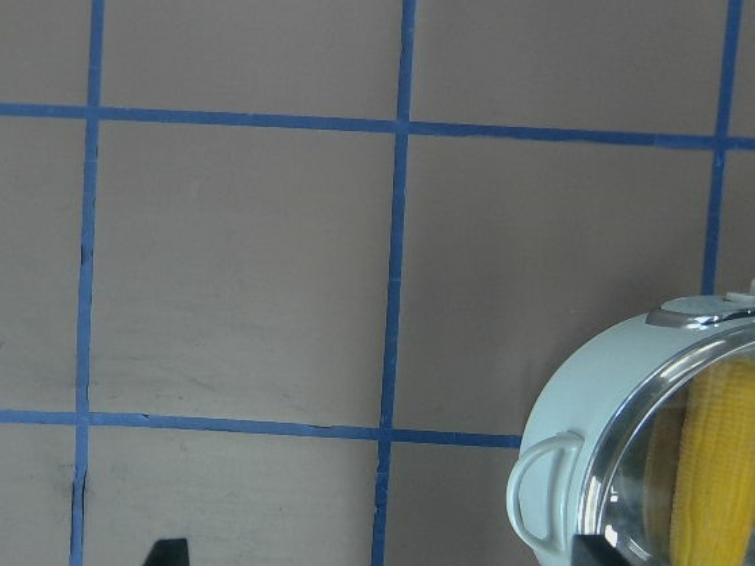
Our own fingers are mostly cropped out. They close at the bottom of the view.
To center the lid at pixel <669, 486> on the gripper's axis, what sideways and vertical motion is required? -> 0.23 m to the right; 0.09 m down.
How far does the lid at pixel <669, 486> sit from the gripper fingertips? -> 0.37 m.
